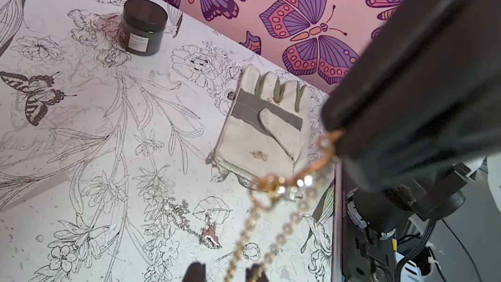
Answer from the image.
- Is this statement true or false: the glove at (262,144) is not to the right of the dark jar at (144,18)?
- false
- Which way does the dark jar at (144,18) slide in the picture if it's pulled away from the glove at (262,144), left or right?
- left
